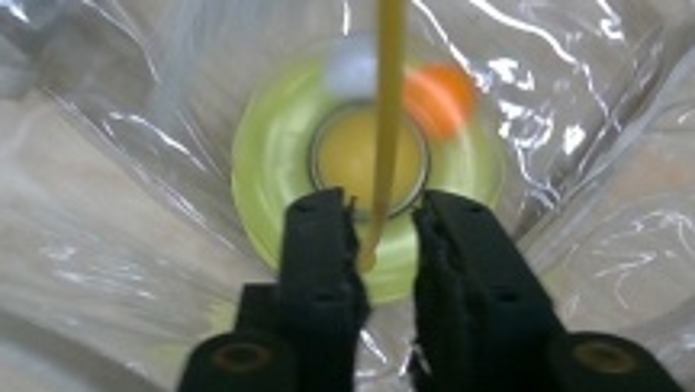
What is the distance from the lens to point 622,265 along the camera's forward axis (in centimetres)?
29.1

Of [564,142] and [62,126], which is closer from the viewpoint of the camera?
[62,126]

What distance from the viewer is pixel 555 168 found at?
0.278 metres

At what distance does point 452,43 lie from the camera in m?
0.270

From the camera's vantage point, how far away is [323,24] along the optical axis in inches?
10.34

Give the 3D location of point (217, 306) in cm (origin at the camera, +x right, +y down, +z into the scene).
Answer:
(-5.0, 4.3, 26.8)

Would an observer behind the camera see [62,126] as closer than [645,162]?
Yes

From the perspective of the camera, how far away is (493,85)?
0.274m

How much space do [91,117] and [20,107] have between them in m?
0.025

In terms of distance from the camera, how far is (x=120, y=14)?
25.1 centimetres

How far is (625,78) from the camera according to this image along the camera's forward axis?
28.0 centimetres

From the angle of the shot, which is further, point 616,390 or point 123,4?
point 123,4

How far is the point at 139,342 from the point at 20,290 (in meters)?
0.048

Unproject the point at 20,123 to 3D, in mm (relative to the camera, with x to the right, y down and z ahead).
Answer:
(-119, -26, 251)

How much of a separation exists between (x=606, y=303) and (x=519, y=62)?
0.106 meters

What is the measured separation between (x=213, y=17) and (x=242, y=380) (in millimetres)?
211

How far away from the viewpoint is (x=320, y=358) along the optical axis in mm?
77
